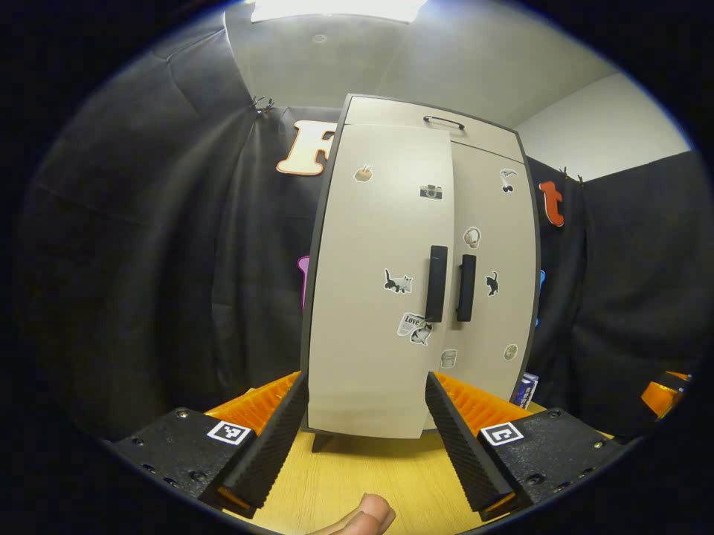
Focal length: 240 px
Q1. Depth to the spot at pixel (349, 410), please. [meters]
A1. 0.40 meters

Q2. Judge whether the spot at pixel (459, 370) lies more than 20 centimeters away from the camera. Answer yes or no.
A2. Yes

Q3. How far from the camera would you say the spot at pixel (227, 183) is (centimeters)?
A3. 71 centimeters

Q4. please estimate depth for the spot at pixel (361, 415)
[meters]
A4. 0.40 meters

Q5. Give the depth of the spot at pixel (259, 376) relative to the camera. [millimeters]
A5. 763 millimeters

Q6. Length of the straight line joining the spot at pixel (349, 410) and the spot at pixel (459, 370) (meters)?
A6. 0.25 meters

